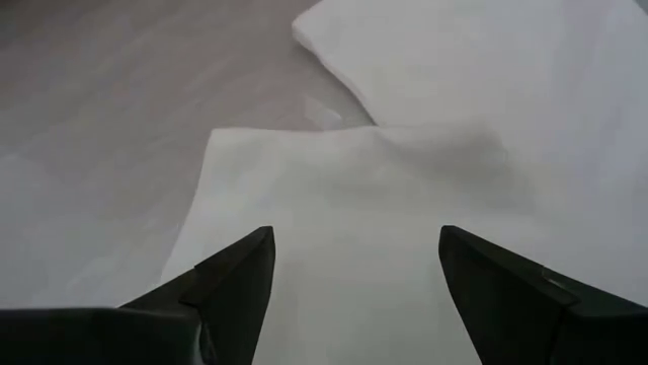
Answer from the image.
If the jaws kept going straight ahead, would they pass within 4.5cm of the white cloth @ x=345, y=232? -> yes
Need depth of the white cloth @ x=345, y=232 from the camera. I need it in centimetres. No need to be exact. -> 16cm
